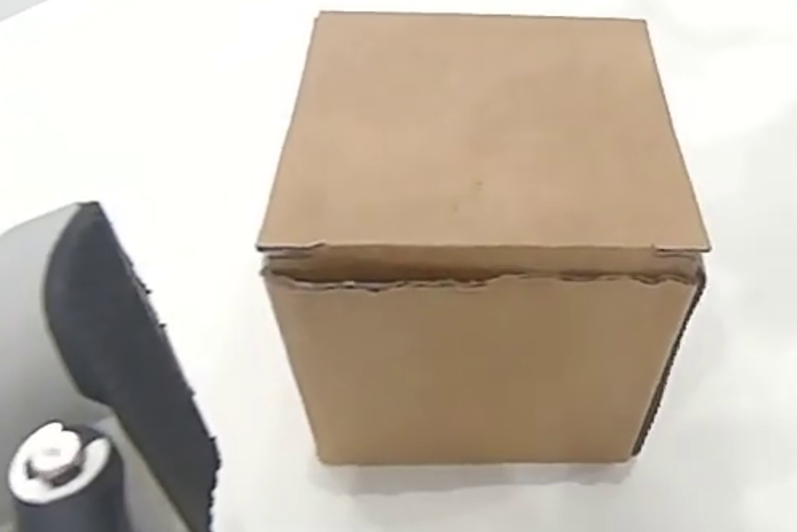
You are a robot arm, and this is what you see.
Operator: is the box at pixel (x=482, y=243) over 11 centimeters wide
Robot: No
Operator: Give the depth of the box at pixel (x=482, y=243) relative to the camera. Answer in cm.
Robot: About 14 centimeters
